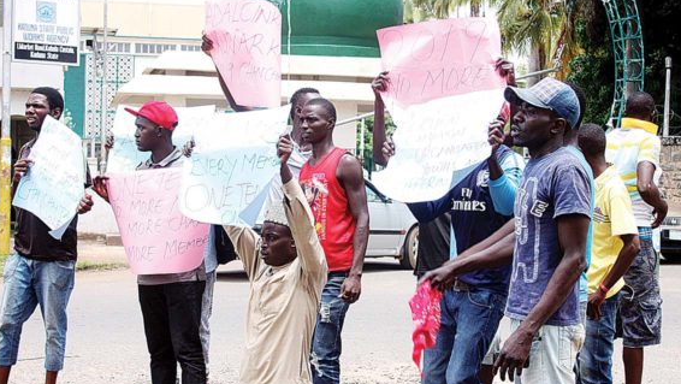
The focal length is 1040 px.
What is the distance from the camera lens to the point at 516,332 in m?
3.97

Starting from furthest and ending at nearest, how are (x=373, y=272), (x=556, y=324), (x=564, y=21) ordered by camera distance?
(x=564, y=21) → (x=373, y=272) → (x=556, y=324)

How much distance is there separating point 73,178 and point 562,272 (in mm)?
3217

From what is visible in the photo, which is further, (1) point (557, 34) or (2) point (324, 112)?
(1) point (557, 34)

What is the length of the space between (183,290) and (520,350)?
2.10m

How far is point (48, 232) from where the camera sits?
240 inches

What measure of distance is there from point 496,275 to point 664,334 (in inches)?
214

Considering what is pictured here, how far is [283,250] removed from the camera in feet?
15.7

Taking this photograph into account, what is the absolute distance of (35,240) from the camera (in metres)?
6.12

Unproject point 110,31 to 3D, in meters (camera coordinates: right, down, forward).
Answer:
(-9.19, -6.39, 41.70)

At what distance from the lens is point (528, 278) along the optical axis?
4076 millimetres

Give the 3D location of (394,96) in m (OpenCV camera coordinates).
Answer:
(0.29, -0.51, 5.57)

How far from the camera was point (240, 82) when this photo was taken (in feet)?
19.4

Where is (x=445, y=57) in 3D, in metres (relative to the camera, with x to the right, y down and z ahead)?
(0.55, -0.71, 5.48)

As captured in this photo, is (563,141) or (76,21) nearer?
(563,141)

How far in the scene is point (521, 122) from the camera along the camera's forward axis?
166 inches

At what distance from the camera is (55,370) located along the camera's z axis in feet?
20.4

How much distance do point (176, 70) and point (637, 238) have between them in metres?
22.0

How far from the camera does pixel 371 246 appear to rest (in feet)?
49.8

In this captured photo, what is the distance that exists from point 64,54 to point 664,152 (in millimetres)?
13386

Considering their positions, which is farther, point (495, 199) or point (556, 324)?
point (495, 199)

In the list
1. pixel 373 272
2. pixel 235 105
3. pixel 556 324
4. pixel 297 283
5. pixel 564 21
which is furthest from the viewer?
pixel 564 21

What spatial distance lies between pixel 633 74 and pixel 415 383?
18618 mm
